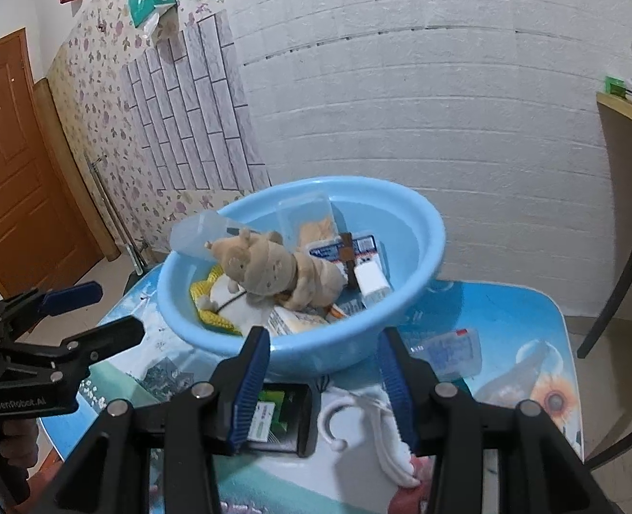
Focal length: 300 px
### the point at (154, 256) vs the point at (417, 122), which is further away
The point at (154, 256).

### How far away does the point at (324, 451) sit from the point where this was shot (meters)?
0.18 m.

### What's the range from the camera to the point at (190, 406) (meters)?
0.07 m.

